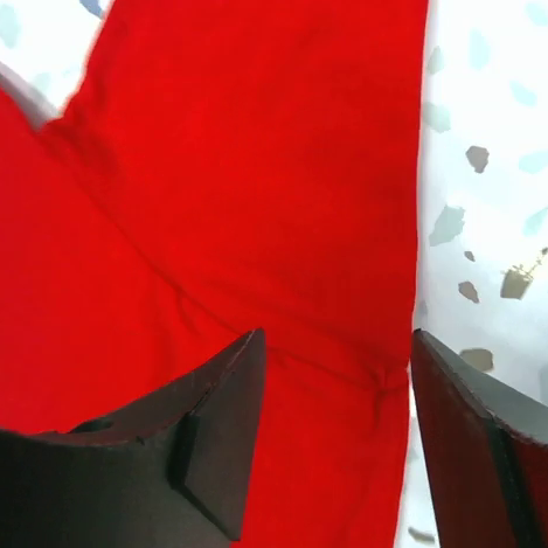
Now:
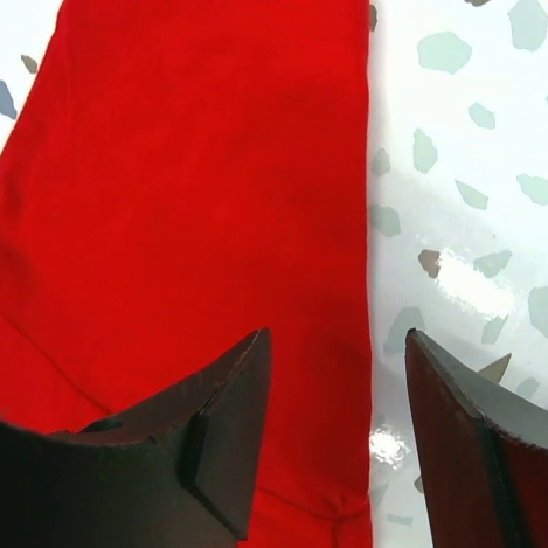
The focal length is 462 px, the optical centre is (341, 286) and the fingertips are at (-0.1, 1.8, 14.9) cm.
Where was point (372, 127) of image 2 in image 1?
[429, 25]
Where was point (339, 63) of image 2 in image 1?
out of view
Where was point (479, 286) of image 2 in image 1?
[522, 182]
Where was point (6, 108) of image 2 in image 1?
[92, 6]
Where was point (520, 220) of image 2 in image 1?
out of view
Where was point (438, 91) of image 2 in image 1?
out of view
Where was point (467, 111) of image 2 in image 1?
[523, 9]
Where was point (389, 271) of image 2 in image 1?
[438, 166]
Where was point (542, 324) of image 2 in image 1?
out of view
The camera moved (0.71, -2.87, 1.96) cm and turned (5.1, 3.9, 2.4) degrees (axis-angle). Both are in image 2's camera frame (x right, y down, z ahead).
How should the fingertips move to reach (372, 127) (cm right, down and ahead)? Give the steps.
Same point in image 1: (429, 25)
Lens distortion: small
With the camera's turn undone = (429, 25) rotated by (-5.1, -3.9, -2.4) degrees = (384, 76)
Shift in y = 76 - 127 = -51 px
Pixels from centre = 76 - 286 = -210 px
Depth = (focal length * move down - pixels from centre * move ahead) / shift = (462 * (-2.87) - (-210) * 1.96) / (-51) = (-1325.94 - (-411.6)) / (-51) = -914.34 / (-51) = 17.9 cm
Right of the camera = (x - centre x) * depth / focal length = (372 - 341) * 17.9 / 462 = 1.2 cm
Down from the camera = (y - centre y) * depth / focal length = (127 - 286) * 17.9 / 462 = -6.2 cm
From the fingertips = (right, down, depth) - fingertips = (1.2, -6.2, 17.9) - (-0.1, 1.8, 14.9) = (1.3, -8.0, 3.0) cm
Is that point where the fingertips would close? no
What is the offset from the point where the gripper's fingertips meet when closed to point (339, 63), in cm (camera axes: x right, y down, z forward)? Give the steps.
Same point in image 1: out of view, so can't triangulate
Depth ~ 16.4 cm
Right of the camera = (x - centre x) * depth / focal length = (339 - 341) * 16.4 / 462 = -0.1 cm
Down from the camera = (y - centre y) * depth / focal length = (63 - 286) * 16.4 / 462 = -7.9 cm
From the fingertips = (right, down, depth) - fingertips = (-0.1, -7.9, 16.4) - (-0.1, 1.8, 14.9) = (0.0, -9.7, 1.5) cm
Is that point where the fingertips would close? no
